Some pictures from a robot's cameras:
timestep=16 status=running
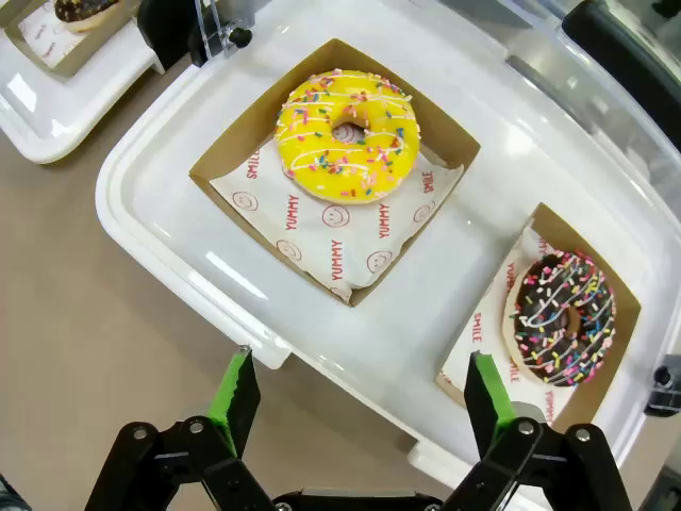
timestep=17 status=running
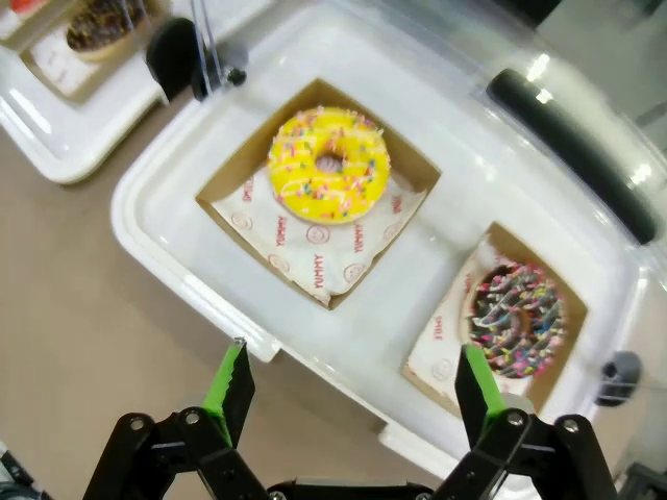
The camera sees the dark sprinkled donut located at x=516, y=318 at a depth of 27.1 cm.
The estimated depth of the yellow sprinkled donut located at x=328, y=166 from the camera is 29.0 cm.
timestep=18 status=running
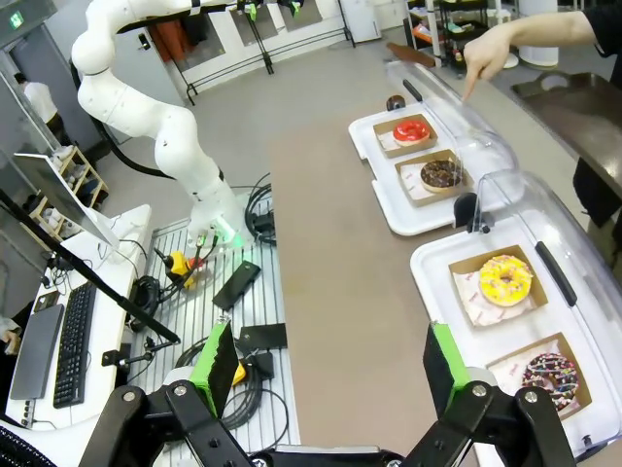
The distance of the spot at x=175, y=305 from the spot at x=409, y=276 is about 67.5 cm.
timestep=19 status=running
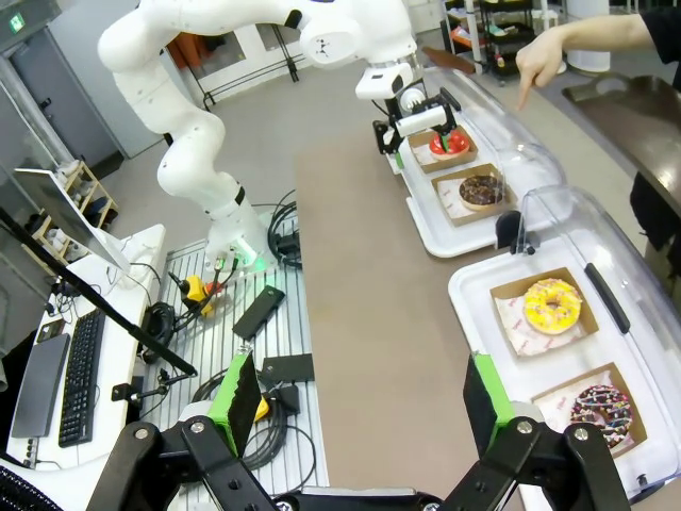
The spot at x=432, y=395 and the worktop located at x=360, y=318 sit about 19.0 cm from each other.
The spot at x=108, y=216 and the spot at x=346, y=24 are 356.0 cm apart.
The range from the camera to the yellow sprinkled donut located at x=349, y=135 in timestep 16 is 25.1 cm.
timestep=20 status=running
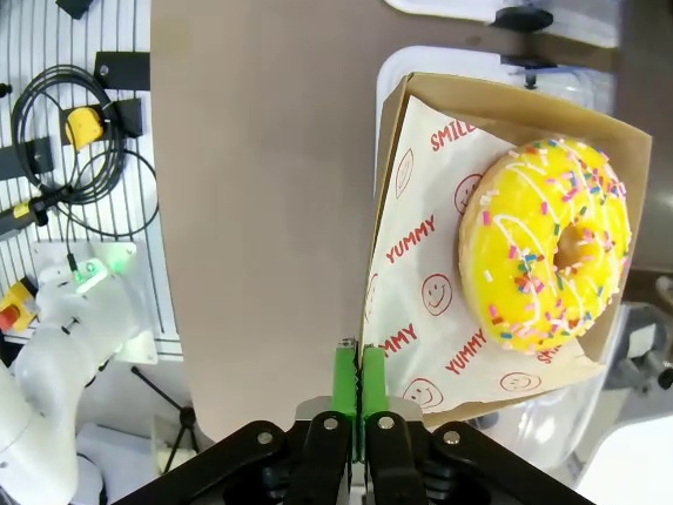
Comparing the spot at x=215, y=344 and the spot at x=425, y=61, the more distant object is the spot at x=215, y=344.
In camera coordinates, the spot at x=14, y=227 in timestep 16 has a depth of 23.3 cm.
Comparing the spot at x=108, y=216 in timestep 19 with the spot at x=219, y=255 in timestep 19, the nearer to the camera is the spot at x=219, y=255 in timestep 19.
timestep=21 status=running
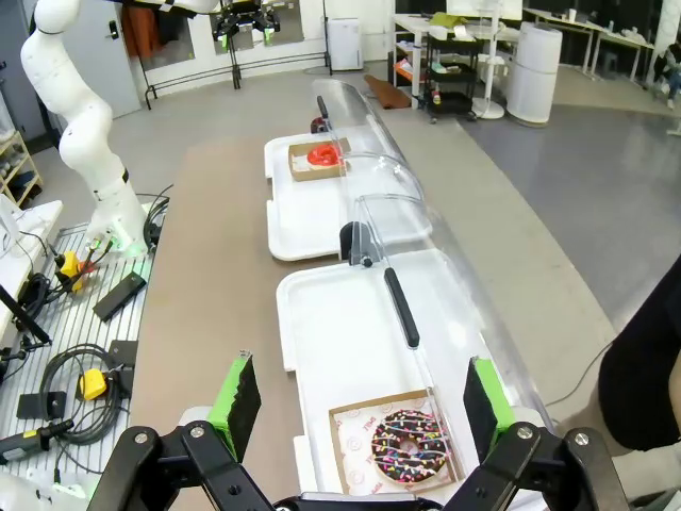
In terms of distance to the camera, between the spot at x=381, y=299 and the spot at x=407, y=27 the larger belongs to the spot at x=407, y=27.
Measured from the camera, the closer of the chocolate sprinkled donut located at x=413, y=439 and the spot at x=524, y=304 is the chocolate sprinkled donut located at x=413, y=439.
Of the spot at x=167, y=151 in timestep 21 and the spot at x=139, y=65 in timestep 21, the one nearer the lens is the spot at x=167, y=151 in timestep 21.
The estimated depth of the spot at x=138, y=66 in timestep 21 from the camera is 353.8 cm.
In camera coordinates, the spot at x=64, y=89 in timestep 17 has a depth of 28.8 cm.
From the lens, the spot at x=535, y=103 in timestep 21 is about 277.5 cm away.
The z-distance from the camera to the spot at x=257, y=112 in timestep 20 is 44.0 cm.
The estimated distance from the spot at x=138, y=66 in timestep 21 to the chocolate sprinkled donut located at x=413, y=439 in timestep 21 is 462.5 cm.
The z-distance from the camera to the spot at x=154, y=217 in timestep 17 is 27.4 cm.
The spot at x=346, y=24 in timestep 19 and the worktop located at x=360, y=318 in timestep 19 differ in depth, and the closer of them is the spot at x=346, y=24 in timestep 19.
